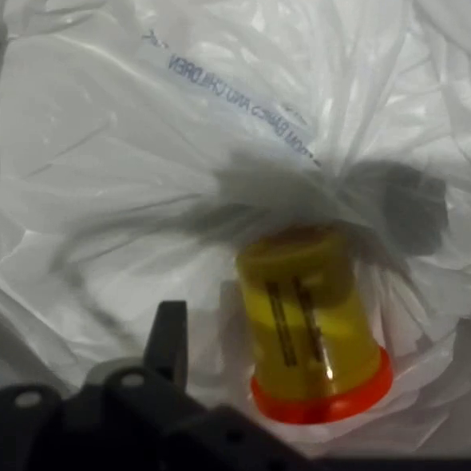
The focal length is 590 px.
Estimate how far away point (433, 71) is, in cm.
18.8
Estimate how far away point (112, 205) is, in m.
0.22
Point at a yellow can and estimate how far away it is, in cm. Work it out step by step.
Pixel: (323, 372)
Edge pixels: (269, 236), (336, 419)
Size in pixels = √((336 − 269)² + (419 − 236)²) = 195 px
Physical size ≈ 6.6 cm
Distance from the camera = focal length × physical size ÷ size in pixels = 590 × 6.6 ÷ 195 = 20.0 cm
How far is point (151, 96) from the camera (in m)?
0.20
